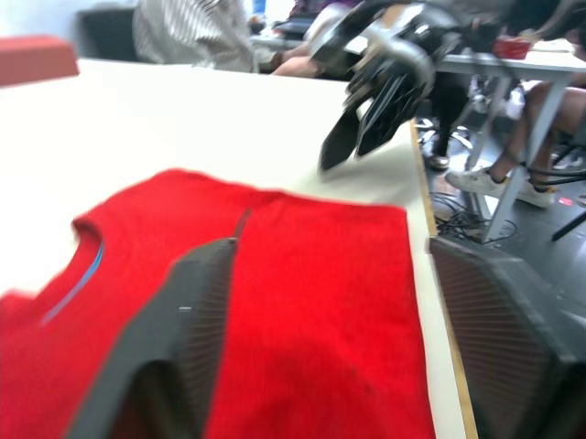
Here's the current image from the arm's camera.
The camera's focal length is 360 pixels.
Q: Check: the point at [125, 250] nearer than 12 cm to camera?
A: No.
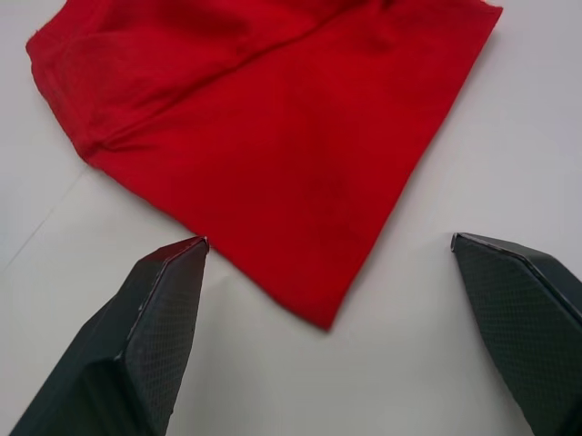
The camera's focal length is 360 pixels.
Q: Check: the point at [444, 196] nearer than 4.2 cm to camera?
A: No.
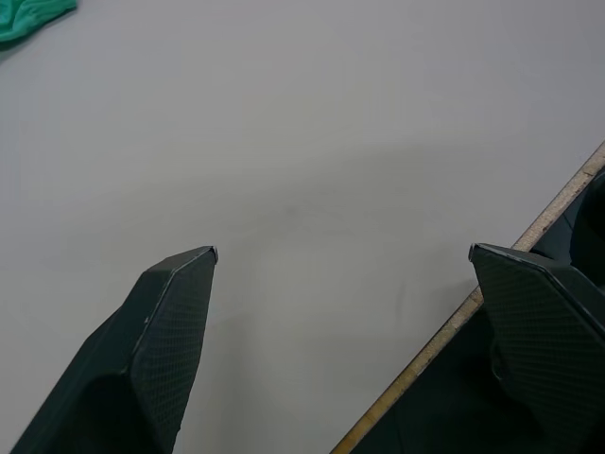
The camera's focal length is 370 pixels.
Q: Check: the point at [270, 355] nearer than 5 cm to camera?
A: No.
